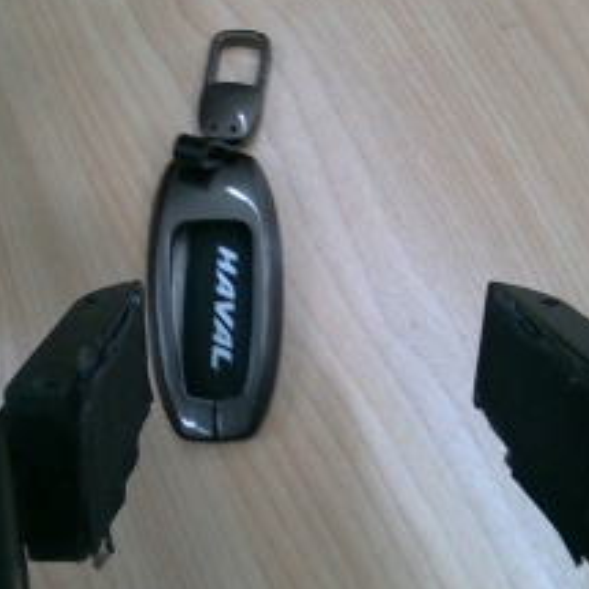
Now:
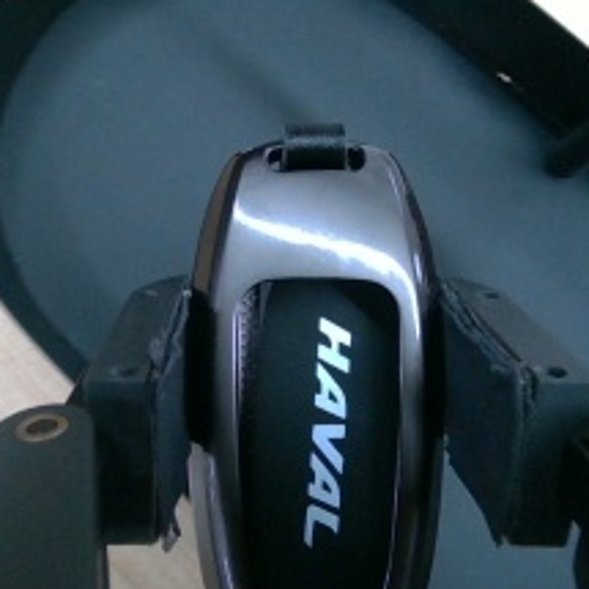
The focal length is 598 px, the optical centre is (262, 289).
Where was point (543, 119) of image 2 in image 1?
out of view
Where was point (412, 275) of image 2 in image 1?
moved
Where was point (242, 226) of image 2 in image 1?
moved
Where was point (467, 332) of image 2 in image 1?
on the gripper
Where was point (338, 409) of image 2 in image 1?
moved
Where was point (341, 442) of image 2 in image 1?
moved
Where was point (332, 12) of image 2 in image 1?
out of view
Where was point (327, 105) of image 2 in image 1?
out of view
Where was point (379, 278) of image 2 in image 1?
moved
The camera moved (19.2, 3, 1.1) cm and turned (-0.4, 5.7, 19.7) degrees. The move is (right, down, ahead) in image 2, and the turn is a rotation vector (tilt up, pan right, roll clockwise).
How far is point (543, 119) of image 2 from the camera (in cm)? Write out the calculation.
Match in image 1: out of view, so can't triangulate
Depth by eye ≈ 18.2 cm
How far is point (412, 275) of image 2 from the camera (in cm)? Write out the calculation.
Match in image 1: it moved, so can't triangulate
Depth by eye ≈ 8.6 cm
